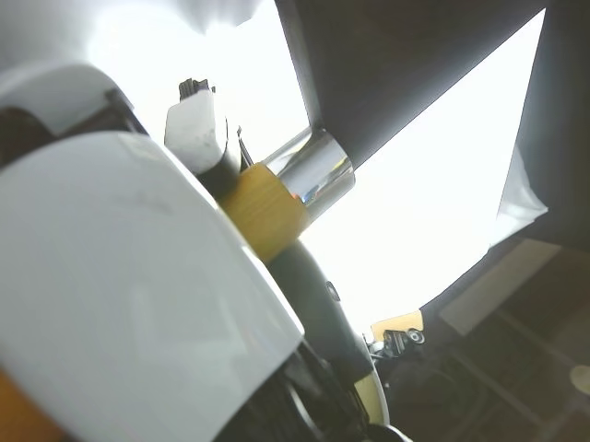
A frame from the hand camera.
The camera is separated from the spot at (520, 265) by 2.058 m.
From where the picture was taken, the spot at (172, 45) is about 0.225 m away.
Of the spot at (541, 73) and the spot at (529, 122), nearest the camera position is the spot at (541, 73).
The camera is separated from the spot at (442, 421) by 1.825 m.
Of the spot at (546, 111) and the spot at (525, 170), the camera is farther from the spot at (525, 170).
